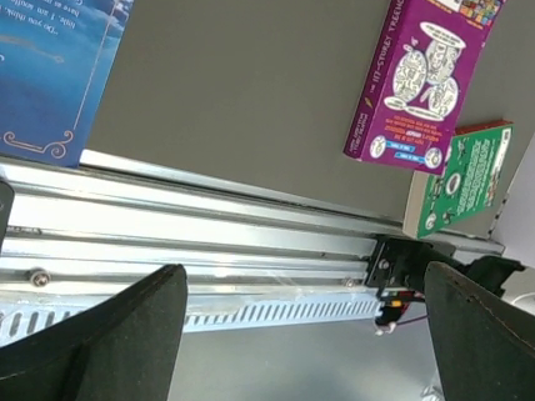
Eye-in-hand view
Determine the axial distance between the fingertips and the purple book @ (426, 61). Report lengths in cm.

about 34.6 cm

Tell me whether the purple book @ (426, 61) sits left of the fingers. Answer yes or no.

no

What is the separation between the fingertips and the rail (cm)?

about 27.4 cm

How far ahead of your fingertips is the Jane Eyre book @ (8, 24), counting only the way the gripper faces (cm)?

about 14.4 cm

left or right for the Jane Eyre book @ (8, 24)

left

